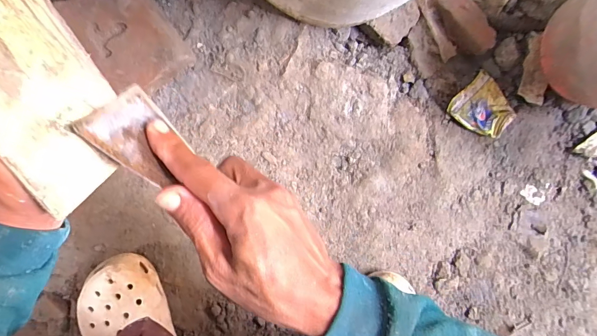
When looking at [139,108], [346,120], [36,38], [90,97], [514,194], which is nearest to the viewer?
[36,38]

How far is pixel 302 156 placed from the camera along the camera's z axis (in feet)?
1.648

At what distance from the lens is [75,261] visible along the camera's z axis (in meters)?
0.499

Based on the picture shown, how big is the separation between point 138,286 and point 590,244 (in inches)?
27.00

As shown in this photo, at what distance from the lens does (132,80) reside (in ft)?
1.452

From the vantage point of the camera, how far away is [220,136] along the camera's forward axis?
0.487m

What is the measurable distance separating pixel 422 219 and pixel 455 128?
14.1cm

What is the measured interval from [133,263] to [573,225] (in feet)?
2.166

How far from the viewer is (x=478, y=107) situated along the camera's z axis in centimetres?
50.4

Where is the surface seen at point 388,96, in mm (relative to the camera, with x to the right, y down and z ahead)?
(128, -100, 504)

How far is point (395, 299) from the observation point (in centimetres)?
24.8

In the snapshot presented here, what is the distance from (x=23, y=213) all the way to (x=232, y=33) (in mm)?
345

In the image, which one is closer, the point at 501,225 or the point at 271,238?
the point at 271,238

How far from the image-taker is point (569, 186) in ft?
1.848

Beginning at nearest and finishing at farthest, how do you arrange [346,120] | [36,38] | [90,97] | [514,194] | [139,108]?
[36,38], [90,97], [139,108], [346,120], [514,194]

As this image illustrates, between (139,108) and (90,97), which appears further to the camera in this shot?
(139,108)

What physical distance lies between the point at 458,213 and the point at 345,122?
217mm

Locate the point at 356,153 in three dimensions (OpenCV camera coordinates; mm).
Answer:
(82, -20, 509)

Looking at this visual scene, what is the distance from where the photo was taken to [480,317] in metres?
0.550

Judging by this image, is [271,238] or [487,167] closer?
[271,238]

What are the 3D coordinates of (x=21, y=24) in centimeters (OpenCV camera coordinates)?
(-14.9, -7.7, 19.2)

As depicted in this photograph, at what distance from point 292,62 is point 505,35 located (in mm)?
312

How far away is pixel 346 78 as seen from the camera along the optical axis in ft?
1.583
